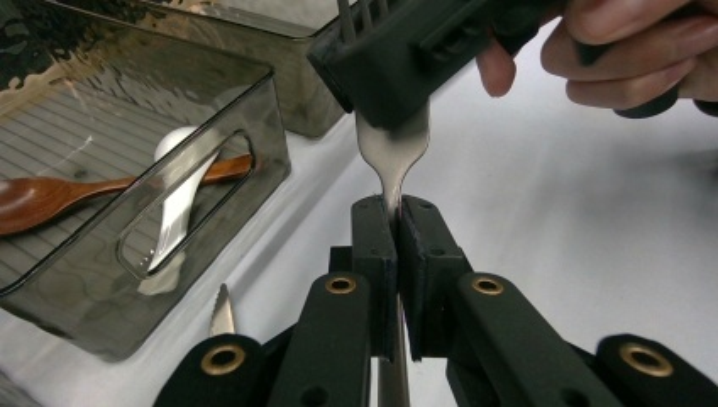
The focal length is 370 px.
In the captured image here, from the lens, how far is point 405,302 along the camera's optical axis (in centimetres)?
8.6

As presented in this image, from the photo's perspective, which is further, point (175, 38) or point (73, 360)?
point (175, 38)

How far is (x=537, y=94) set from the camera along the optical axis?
1.009ft

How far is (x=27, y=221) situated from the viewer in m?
0.213

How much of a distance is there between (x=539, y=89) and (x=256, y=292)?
279 millimetres

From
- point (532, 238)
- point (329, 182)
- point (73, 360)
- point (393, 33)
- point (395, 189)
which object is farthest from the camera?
point (329, 182)

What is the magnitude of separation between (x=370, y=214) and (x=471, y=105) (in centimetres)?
23.5

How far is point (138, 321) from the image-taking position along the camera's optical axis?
0.567 ft

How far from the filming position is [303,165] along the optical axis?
0.843 ft

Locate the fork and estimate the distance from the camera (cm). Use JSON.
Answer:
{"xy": [392, 148], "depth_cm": 9.9}

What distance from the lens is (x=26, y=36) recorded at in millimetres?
298

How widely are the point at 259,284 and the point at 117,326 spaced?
67 millimetres

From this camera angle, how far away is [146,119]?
0.955ft

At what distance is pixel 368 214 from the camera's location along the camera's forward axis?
96 millimetres

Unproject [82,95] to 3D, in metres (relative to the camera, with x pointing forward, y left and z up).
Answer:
(0.312, 0.238, 0.092)

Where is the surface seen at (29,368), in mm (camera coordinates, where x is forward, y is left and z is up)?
(175, 157, -79)

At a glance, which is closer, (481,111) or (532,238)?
(532,238)

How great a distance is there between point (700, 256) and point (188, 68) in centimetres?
32.9
